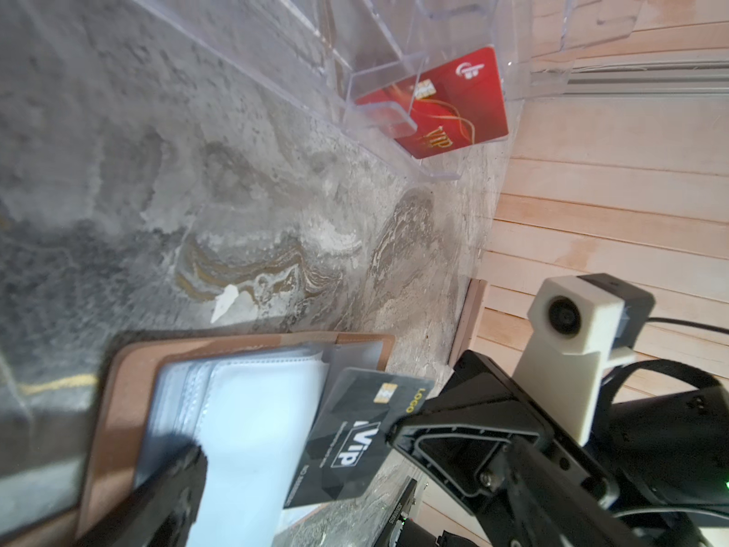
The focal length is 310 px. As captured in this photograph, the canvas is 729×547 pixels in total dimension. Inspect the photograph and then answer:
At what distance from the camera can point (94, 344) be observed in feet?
0.228

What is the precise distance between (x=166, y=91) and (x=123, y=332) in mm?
56

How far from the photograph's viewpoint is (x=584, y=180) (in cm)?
63.7

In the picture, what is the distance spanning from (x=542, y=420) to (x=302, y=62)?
0.200 meters

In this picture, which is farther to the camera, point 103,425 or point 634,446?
point 634,446

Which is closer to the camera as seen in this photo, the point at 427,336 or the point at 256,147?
the point at 256,147

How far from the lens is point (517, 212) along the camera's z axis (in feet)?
2.252

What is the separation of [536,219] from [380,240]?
0.604 m

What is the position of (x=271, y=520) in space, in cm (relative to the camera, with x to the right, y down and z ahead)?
(-4.2, 10.3, 13.2)

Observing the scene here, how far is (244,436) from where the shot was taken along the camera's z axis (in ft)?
0.354

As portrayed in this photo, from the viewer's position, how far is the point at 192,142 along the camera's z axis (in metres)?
0.079

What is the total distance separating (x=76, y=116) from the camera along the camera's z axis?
59mm

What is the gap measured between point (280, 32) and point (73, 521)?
13.8 cm

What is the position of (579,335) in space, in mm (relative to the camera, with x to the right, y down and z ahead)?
(106, 29, 156)

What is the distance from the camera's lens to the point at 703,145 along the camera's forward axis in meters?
0.564

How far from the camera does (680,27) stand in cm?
48.9

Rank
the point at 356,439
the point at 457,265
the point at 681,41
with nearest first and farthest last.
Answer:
the point at 356,439 → the point at 457,265 → the point at 681,41

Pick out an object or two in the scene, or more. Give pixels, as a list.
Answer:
- clear sleeves (255, 416)
